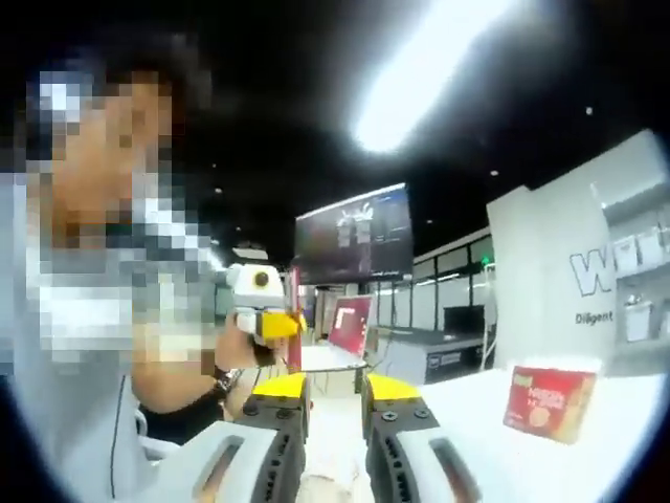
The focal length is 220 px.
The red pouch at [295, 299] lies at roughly 0.7 ft from the camera.
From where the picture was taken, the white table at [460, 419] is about 1.5 ft away.
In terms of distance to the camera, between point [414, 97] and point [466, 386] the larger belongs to point [414, 97].
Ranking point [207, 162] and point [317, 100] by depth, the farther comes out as point [207, 162].
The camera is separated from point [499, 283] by 7.2 ft.
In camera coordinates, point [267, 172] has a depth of 7.7 ft.
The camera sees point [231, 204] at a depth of 9.8 ft.
